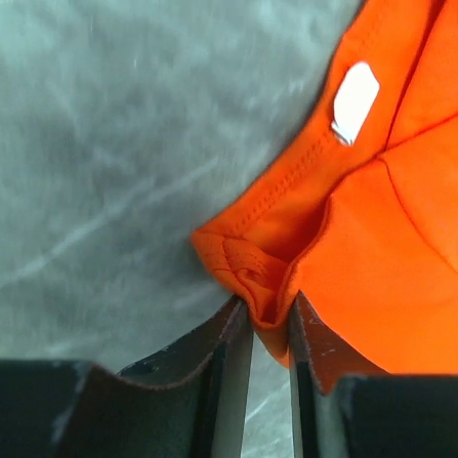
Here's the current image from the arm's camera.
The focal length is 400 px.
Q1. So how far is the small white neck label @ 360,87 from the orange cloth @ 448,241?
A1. 88 millimeters

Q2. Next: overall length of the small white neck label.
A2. 30 millimeters

